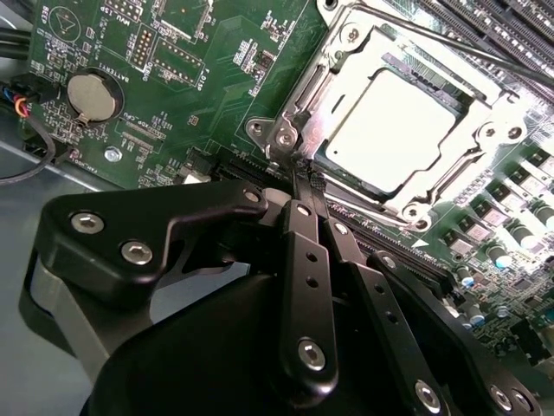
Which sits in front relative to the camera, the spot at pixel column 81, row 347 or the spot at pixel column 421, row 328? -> the spot at pixel column 81, row 347
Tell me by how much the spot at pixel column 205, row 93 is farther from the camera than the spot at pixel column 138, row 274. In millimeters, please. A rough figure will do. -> roughly 77 mm
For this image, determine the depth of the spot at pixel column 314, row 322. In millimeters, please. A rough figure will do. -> roughly 71 mm
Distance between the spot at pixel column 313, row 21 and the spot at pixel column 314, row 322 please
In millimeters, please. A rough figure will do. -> roughly 109 mm
